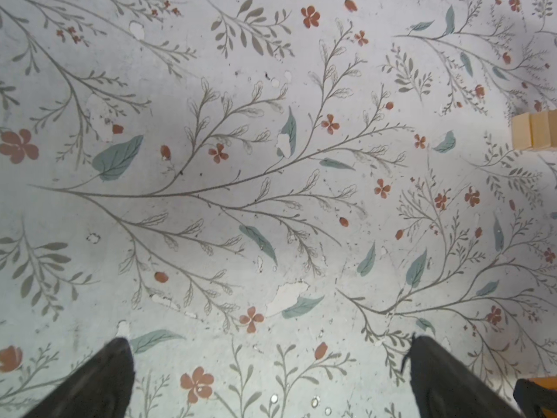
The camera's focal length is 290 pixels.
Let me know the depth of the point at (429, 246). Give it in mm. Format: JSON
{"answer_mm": 243}
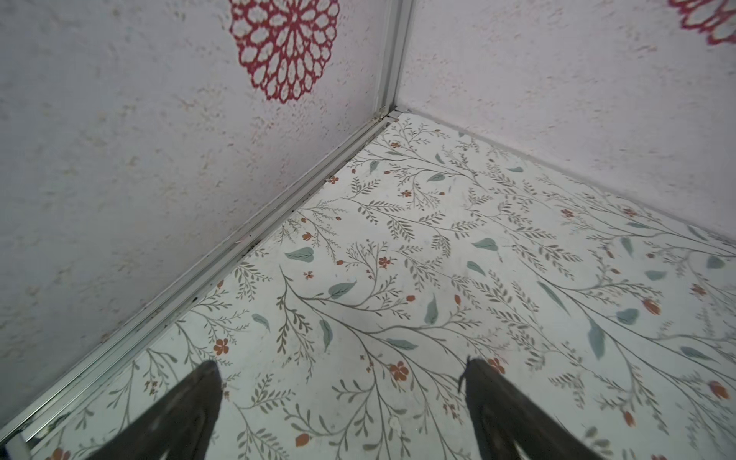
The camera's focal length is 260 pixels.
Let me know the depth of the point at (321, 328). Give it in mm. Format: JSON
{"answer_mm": 251}
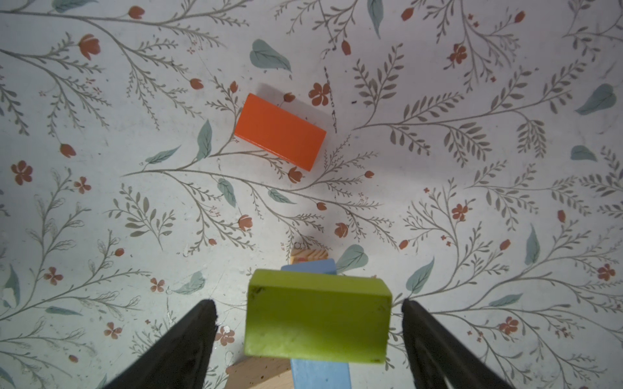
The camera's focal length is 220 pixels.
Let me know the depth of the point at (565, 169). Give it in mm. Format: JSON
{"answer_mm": 174}
